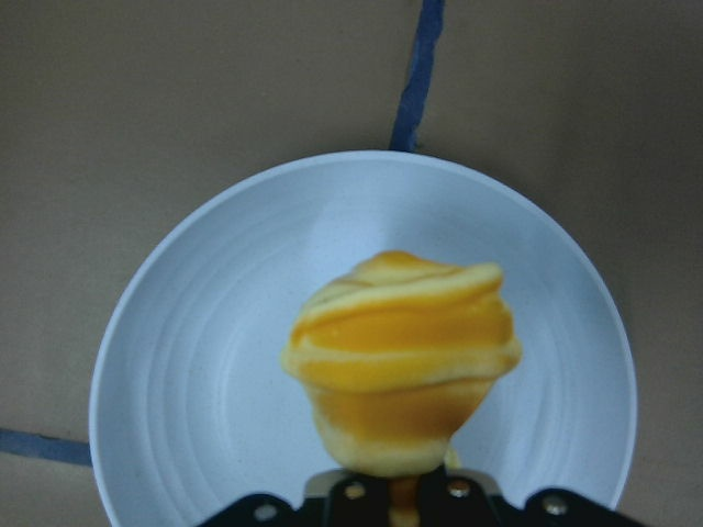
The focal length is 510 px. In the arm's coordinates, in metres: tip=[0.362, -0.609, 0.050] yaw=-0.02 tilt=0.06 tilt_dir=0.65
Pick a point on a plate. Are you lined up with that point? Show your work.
Plate: at (201, 423)
Spot straight below the gripper: (378, 399)
Offset right in the picture: about -0.072 m
Offset up in the picture: about -0.006 m
Picture right, in the arm's axes = (cos(yaw), sin(yaw)) = (cos(-0.02), sin(-0.02)) = (1.000, -0.020)
Picture up, in the arm's axes = (-sin(yaw), cos(yaw)) = (0.020, 1.000)
Move = offset right * picture right + offset up * picture up = -0.072 * (1.000, -0.020) + (-0.006) * (0.020, 1.000) = (-0.072, -0.005) m
Goal = tip + move = (0.362, -0.609) + (-0.072, -0.005) = (0.290, -0.614) m
Distance to move = sqrt((-0.072)^2 + (-0.005)^2) = 0.072 m
Lined up (within 0.02 m)? 0.072 >= 0.02, so no
